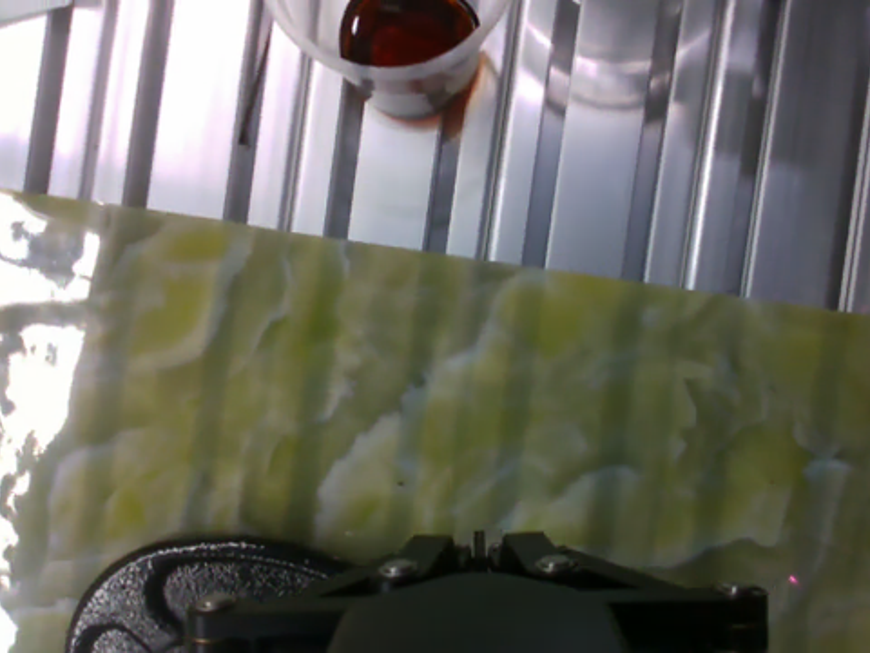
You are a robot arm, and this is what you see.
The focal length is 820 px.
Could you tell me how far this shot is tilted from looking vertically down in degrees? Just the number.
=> 3
